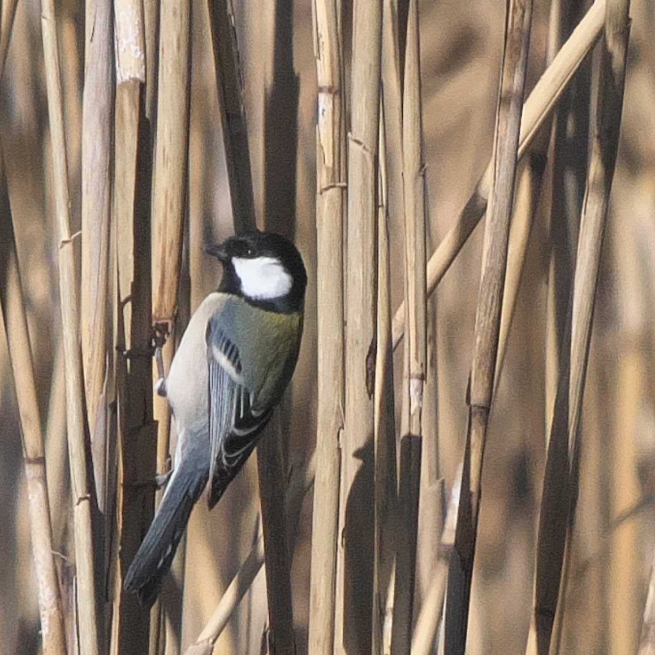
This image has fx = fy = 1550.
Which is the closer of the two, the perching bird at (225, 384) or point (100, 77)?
point (100, 77)
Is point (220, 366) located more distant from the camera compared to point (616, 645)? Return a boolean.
false
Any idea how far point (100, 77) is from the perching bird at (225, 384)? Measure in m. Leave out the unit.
0.144
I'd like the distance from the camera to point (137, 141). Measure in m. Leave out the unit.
0.405
